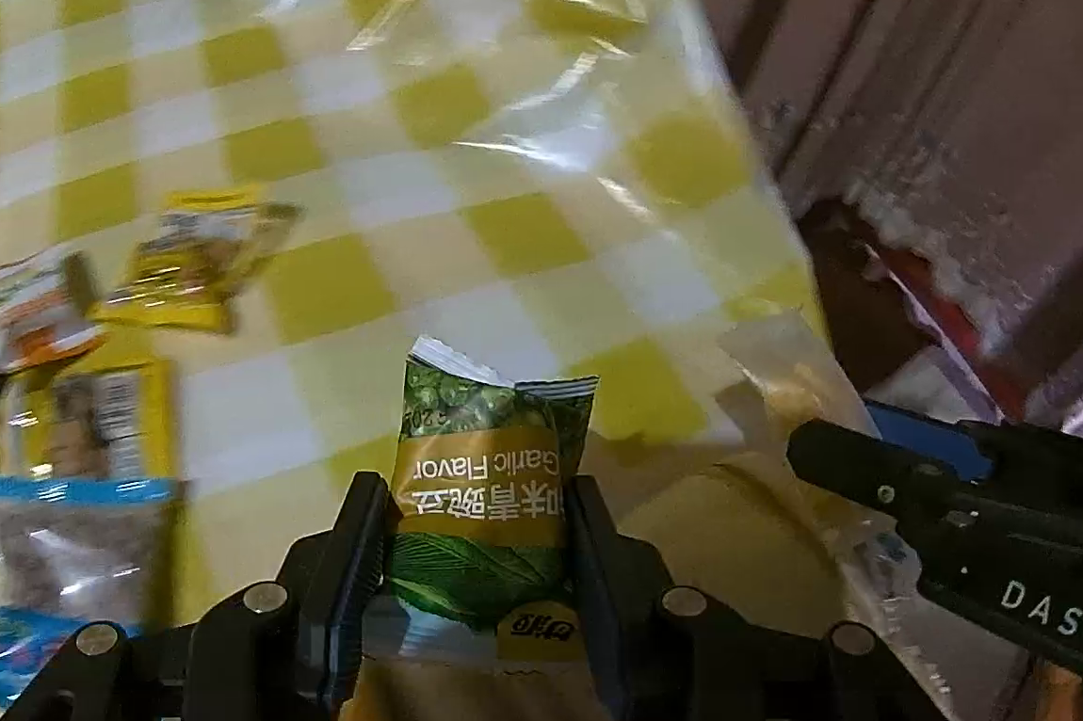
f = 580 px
Work out how far the yellow packet near (185, 273) is from the camera's viewpoint.
A) 5.4 centimeters
B) 11.3 centimeters
C) 2.6 centimeters
D) 23.9 centimeters

D

Determine whether the green packet near (489, 452) is narrower than 4.5 centimeters.
A) Yes
B) No

A

Find the real distance, not the image one, between the yellow packet near (185, 273) and the green packet near (489, 452).
A) 8.9 centimeters
B) 19.5 centimeters
C) 42.8 centimeters
D) 4.0 centimeters

B

